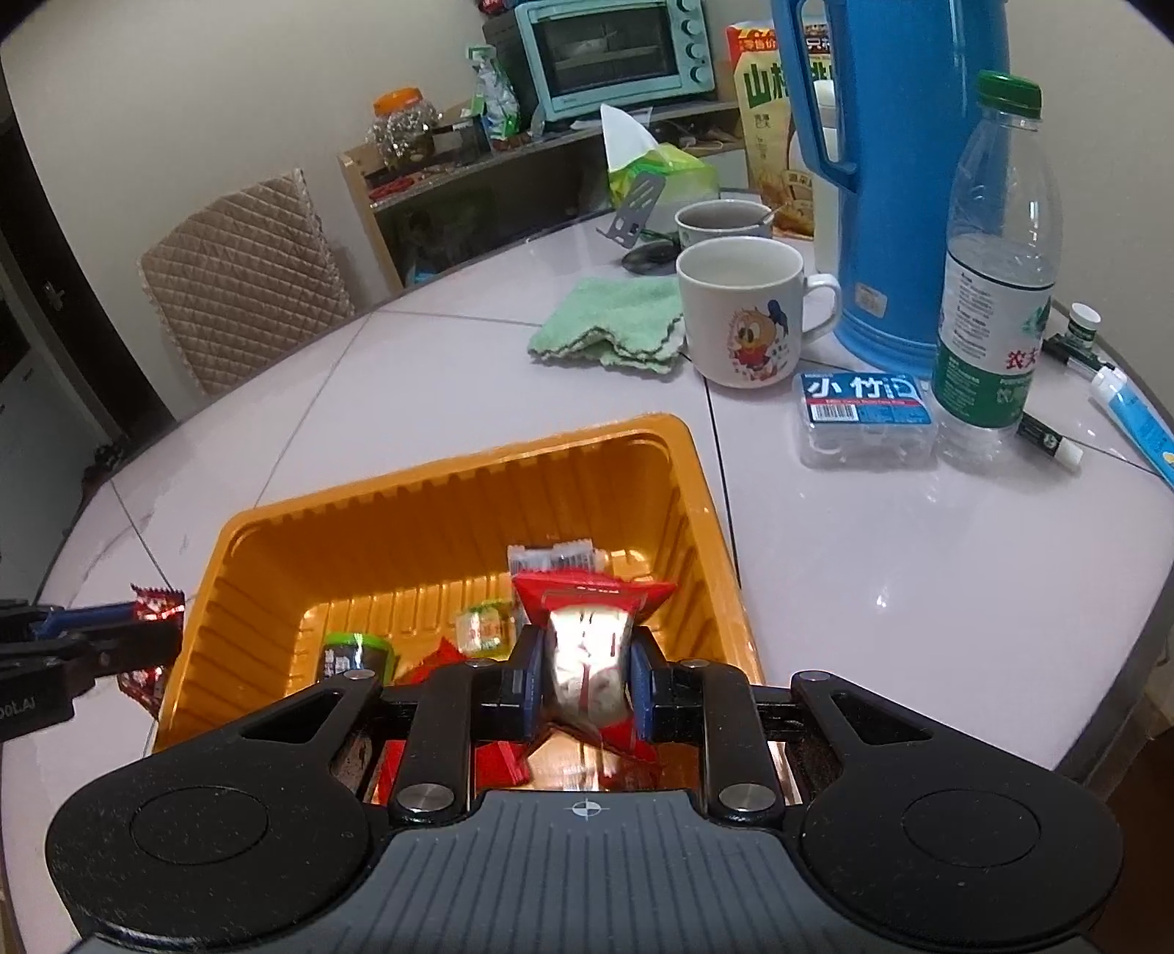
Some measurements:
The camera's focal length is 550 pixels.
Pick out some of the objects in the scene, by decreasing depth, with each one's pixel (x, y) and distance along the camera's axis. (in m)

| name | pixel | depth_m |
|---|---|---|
| beige quilted chair | [251, 277] | 0.954 |
| white mug | [696, 222] | 0.440 |
| green cloth | [633, 322] | 0.399 |
| white mug | [742, 297] | 0.297 |
| orange plastic basket | [398, 555] | 0.291 |
| small clear plastic box | [860, 420] | 0.280 |
| clear plastic bottle | [1004, 229] | 0.174 |

